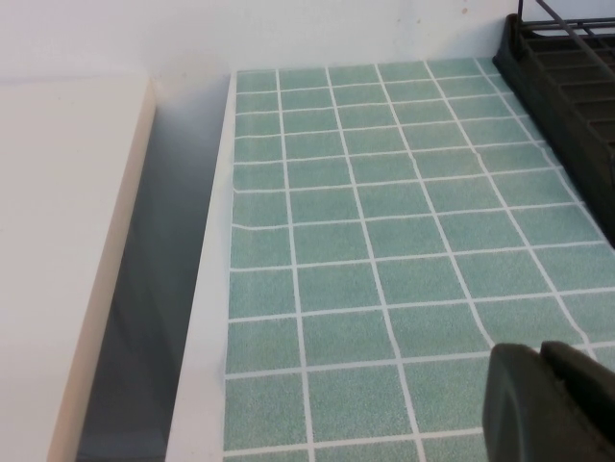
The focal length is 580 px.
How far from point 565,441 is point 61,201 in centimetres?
41.5

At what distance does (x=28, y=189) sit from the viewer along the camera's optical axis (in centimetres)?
44.2

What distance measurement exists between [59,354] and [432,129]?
335mm

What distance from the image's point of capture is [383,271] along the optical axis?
1.191 feet

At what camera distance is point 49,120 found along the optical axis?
20.63 inches

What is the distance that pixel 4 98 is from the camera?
0.559 meters

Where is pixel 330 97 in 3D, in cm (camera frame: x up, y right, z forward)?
(13.0, 1.9, 54.6)

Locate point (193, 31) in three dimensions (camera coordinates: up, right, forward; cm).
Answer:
(19.5, -11.0, 55.8)

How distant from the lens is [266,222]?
0.406 meters

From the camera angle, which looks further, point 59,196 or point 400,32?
point 400,32

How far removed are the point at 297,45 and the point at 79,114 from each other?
0.703 ft

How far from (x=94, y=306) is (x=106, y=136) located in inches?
7.77

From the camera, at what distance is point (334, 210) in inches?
16.36

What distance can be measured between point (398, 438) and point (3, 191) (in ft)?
1.122

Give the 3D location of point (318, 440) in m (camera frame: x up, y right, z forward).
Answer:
(-0.095, 0.004, 0.273)

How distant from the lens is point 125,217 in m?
0.444

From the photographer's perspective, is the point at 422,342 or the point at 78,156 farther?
the point at 78,156

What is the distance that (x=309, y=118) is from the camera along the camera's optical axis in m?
0.518

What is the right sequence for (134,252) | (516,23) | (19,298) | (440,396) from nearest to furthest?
(440,396), (19,298), (516,23), (134,252)

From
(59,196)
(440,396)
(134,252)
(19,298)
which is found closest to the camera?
(440,396)

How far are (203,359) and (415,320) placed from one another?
0.120 metres

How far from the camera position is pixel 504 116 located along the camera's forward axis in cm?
50.7
